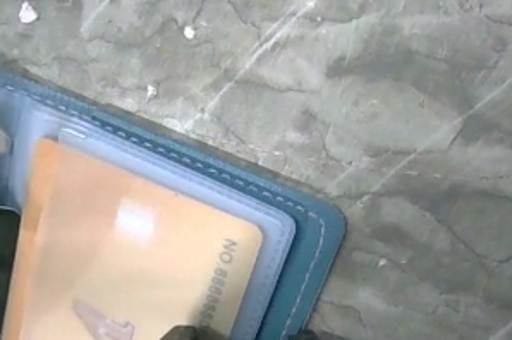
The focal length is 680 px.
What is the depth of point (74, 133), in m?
0.14
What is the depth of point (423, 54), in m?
0.12
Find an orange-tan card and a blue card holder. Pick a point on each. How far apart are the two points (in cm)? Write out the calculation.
Orange-tan card: at (124, 260), depth ≈ 14.8 cm
Blue card holder: at (12, 110), depth ≈ 14.3 cm
Gap across the image ≈ 3.9 cm
Depth gap = 14.8 - 14.3 = 0.5 cm
Distance = √(gap across the image² + depth gap²) = √(3.9² + 0.5²) = 3.9 cm
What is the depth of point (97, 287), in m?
0.15
